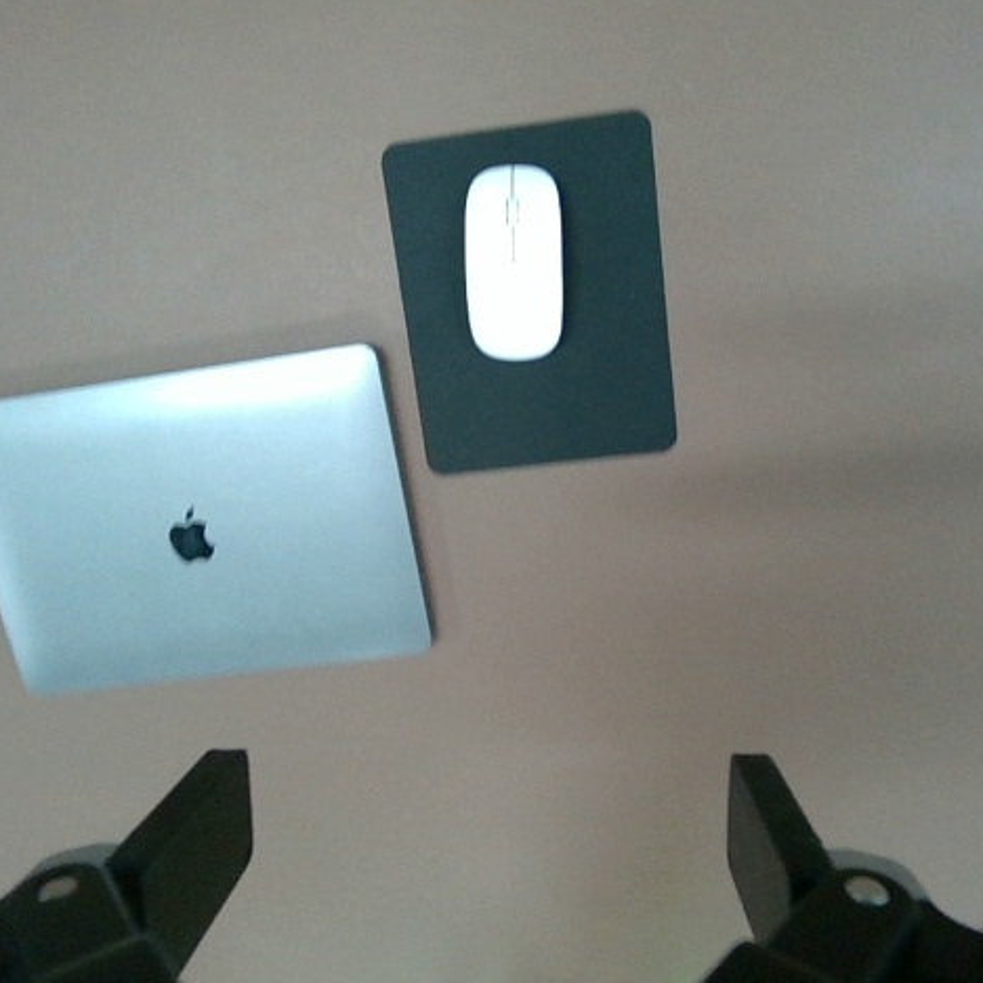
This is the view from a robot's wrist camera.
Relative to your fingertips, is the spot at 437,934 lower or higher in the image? lower
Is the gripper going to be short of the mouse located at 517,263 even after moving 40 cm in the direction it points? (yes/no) no
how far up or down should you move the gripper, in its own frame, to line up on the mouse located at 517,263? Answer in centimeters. 17 cm up
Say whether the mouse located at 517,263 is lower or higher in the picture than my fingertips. higher
